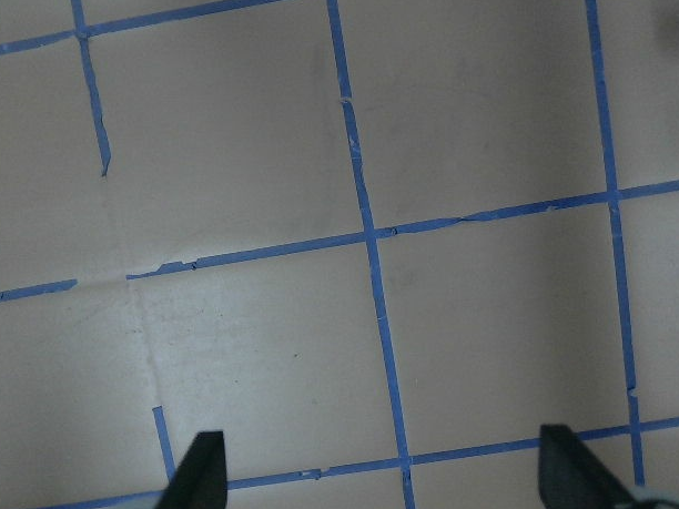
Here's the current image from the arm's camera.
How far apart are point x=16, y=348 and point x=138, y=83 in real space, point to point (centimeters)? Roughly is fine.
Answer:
31
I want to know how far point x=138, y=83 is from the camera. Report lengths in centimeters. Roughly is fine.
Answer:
50
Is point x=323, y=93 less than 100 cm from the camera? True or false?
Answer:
True
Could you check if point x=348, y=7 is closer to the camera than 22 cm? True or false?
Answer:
False
